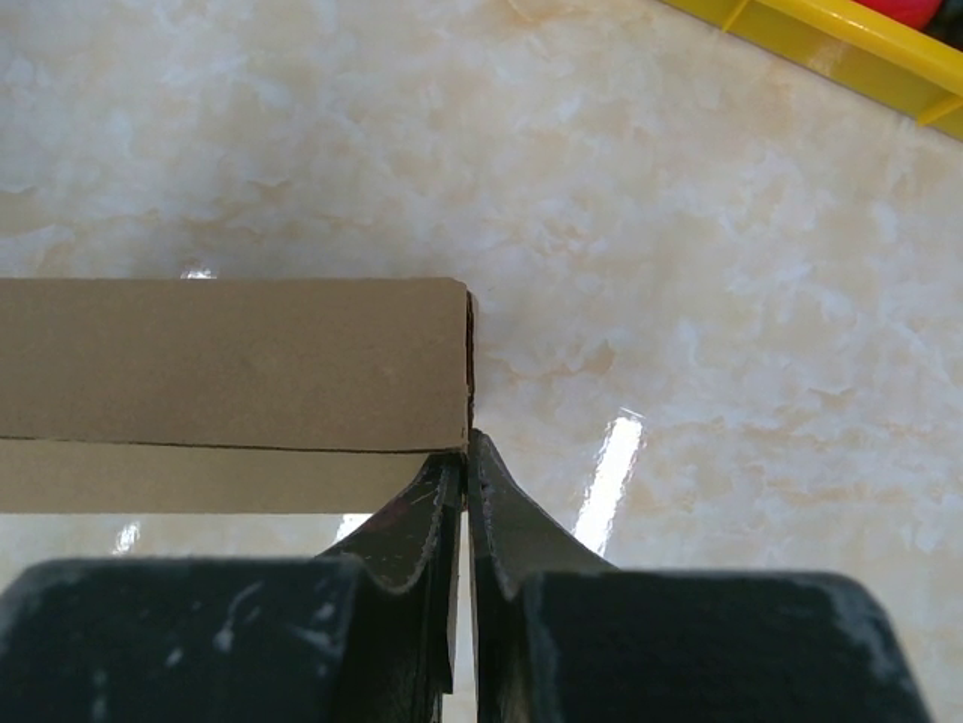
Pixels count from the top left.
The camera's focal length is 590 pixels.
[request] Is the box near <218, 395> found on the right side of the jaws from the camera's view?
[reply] No
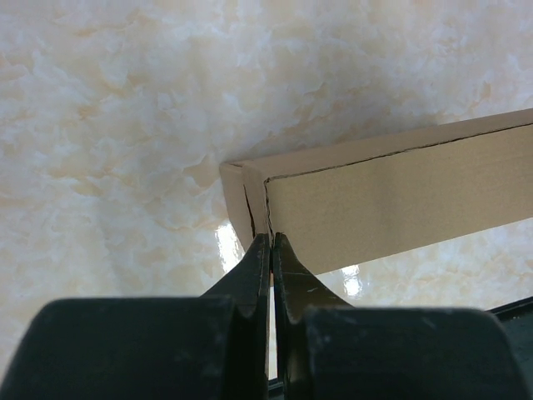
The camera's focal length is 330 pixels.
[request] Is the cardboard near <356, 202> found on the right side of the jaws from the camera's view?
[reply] Yes
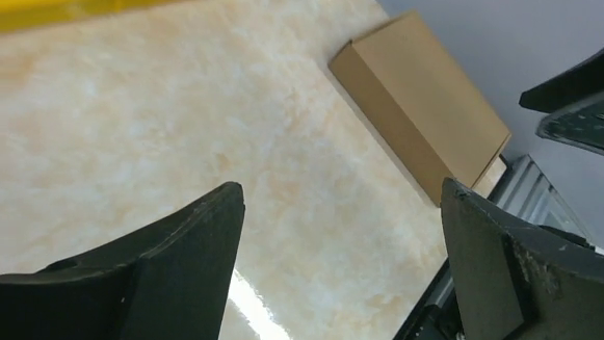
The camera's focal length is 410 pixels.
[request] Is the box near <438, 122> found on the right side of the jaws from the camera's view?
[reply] Yes
